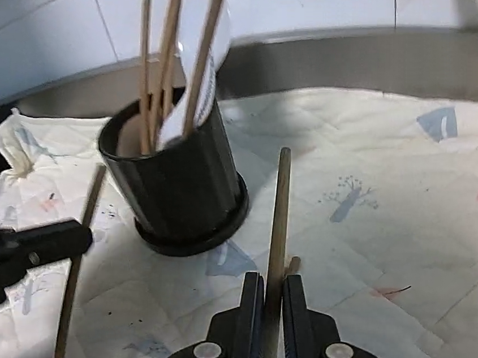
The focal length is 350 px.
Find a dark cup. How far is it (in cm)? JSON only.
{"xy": [188, 196], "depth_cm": 26.0}
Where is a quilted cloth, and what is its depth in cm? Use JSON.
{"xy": [470, 240], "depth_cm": 25.7}
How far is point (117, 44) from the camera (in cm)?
36.7
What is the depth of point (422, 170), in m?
0.32
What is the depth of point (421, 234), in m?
0.27
